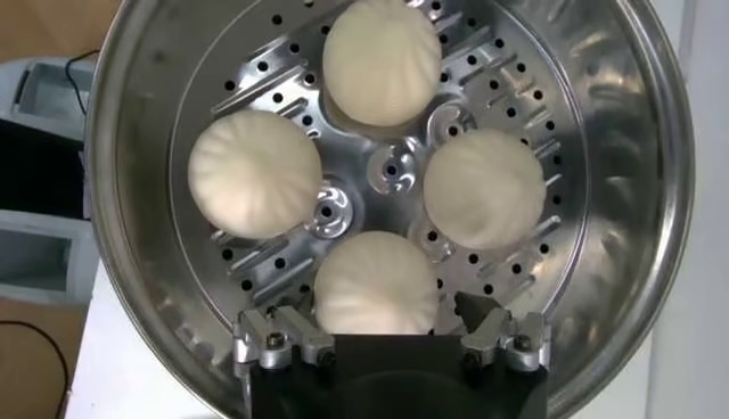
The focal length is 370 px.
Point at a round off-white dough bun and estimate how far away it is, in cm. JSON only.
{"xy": [254, 169], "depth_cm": 19.4}
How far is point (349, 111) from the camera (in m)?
0.232
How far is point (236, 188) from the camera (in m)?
0.195
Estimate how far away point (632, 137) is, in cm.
21.4
